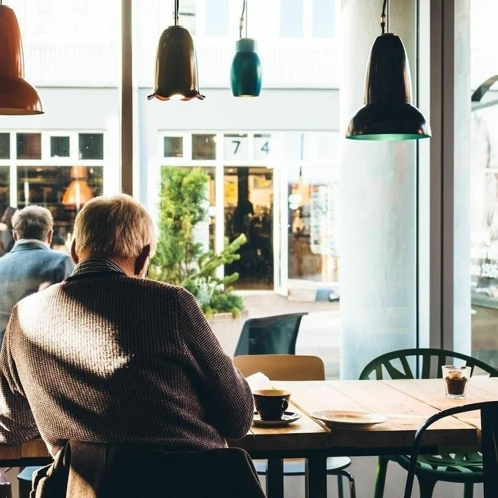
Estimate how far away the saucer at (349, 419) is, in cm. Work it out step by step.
Edge pixels: (312, 417), (386, 421)
True span ≈ 21.3 cm
Span in pixels = √((386 − 312)² + (421 − 417)²) = 74 px
Focal length ≈ 800 px
Depth = focal length × true span ÷ span in pixels = 800 × 21.3 ÷ 74 = 230.3 cm
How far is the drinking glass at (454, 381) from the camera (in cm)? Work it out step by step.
Edge pixels: (456, 365), (456, 398)
True span ≈ 11.1 cm
Span in pixels = 398 − 365 = 33 px
Depth = focal length × true span ÷ span in pixels = 800 × 11.1 ÷ 33 = 269.1 cm
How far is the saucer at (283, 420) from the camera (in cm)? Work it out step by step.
Edge pixels: (253, 421), (301, 417)
True span ≈ 13.8 cm
Span in pixels = √((301 − 253)² + (421 − 417)²) = 48 px
Depth = focal length × true span ÷ span in pixels = 800 × 13.8 ÷ 48 = 230.0 cm
